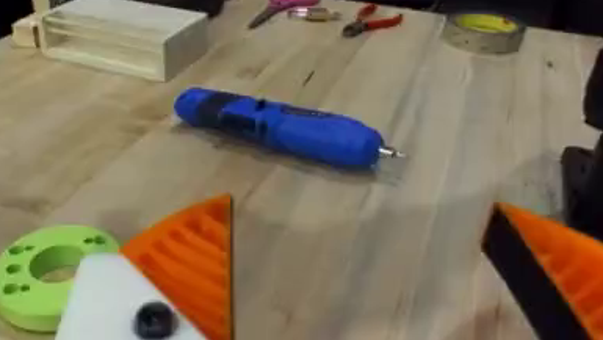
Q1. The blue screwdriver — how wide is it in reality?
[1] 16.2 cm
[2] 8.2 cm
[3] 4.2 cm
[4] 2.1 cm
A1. 3

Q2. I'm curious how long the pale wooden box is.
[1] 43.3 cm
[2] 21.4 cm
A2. 2

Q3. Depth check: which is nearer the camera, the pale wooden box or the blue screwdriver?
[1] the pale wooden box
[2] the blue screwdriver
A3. 2

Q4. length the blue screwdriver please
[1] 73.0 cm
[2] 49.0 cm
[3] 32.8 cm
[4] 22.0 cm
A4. 4

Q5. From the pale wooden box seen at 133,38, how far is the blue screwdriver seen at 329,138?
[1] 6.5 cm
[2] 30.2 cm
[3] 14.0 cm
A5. 2

